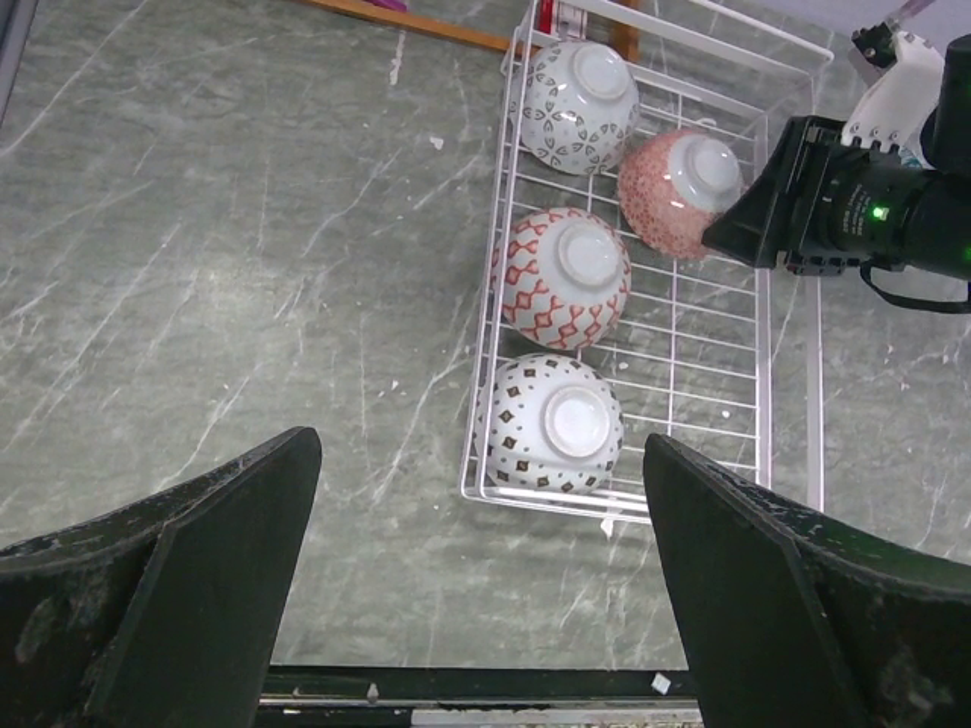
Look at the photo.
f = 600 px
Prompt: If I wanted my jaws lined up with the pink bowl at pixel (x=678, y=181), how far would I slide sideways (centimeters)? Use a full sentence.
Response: The TCP must translate sideways to align with the pink bowl at pixel (x=678, y=181), by 15.5 centimeters to the right.

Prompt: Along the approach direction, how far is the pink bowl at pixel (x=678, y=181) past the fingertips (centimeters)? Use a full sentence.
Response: The gripper's remaining advance to be level with the pink bowl at pixel (x=678, y=181) is 35.1 centimeters.

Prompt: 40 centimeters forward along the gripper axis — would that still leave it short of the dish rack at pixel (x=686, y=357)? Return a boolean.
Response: False

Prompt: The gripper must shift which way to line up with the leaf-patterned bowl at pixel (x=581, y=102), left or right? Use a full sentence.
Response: Relative to the end effector, the leaf-patterned bowl at pixel (x=581, y=102) falls on the right.

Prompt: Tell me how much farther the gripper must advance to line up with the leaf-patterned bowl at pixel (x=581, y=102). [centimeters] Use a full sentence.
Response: To be level with the leaf-patterned bowl at pixel (x=581, y=102), the gripper must still advance 37.6 centimeters.

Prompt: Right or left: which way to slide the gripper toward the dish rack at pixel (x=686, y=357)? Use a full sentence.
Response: The lateral correction needed for the dish rack at pixel (x=686, y=357) is to the right.

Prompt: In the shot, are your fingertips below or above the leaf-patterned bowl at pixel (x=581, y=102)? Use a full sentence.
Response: In the shot, the fingertips are below the leaf-patterned bowl at pixel (x=581, y=102).

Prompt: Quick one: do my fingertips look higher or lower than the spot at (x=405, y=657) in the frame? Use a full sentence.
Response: In the frame, the fingertips appear higher than the spot at (x=405, y=657).

